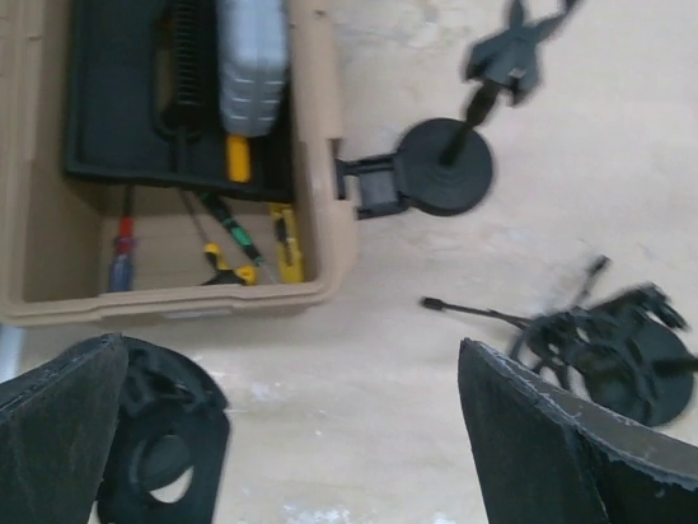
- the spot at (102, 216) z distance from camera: 52 centimeters
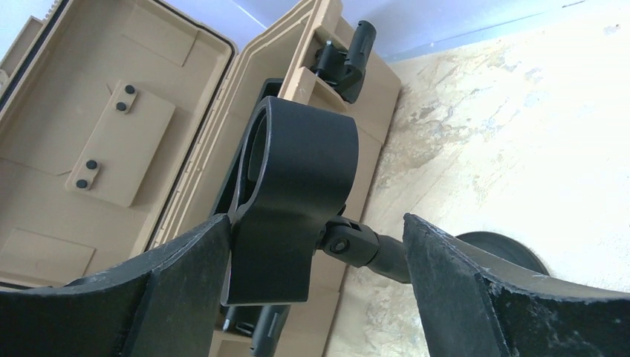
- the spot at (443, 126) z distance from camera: 38 centimeters
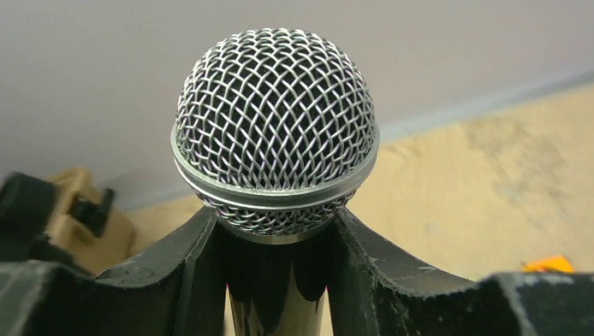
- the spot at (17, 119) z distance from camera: 64 centimeters
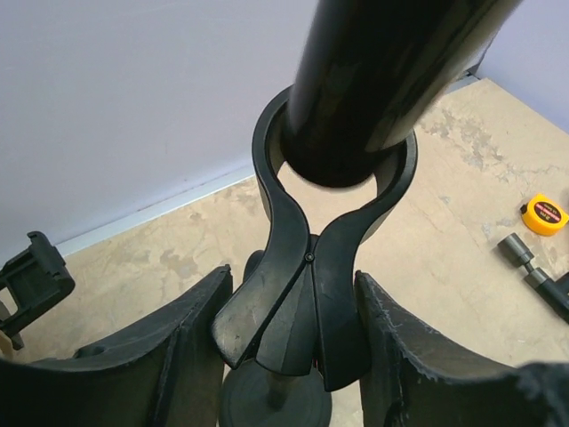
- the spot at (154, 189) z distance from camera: 51 centimeters
